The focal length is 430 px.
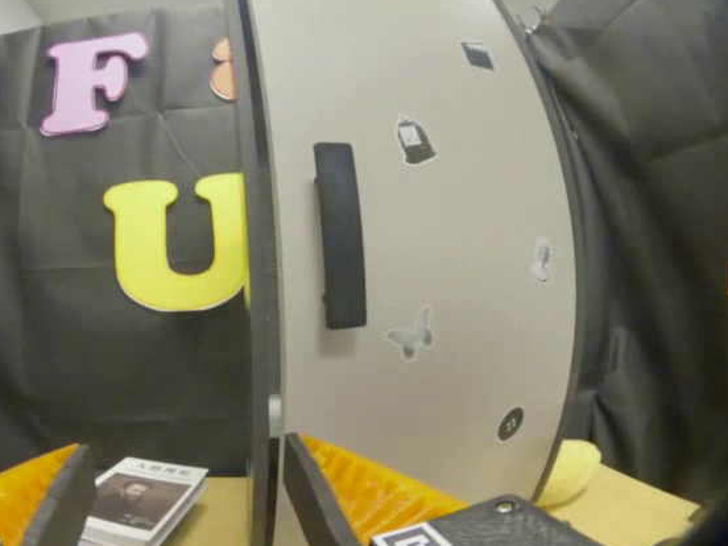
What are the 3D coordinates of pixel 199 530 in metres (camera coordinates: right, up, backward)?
(-0.225, -0.533, -0.586)

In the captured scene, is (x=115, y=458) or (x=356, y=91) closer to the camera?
(x=356, y=91)

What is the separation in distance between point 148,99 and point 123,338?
663 mm

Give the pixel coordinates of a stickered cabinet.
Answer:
(425, 223)

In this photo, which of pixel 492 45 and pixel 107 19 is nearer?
pixel 492 45

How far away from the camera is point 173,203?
84.0 cm

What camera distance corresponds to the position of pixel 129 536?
1.324 feet

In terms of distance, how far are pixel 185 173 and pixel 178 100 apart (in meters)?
0.228

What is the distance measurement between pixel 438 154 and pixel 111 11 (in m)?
2.802

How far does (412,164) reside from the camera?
42.2cm

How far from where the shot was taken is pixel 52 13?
168.2cm

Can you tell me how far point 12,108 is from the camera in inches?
27.66

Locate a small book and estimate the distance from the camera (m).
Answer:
(144,503), 0.494 m

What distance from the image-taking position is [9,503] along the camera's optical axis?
6.8 cm

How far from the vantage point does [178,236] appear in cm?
83.6

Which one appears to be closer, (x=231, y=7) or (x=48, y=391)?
(x=231, y=7)

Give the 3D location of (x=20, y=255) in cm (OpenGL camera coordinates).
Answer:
(-74.8, 3.4, -70.2)

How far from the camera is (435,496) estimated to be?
11.1 centimetres

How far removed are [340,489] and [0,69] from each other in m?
1.300
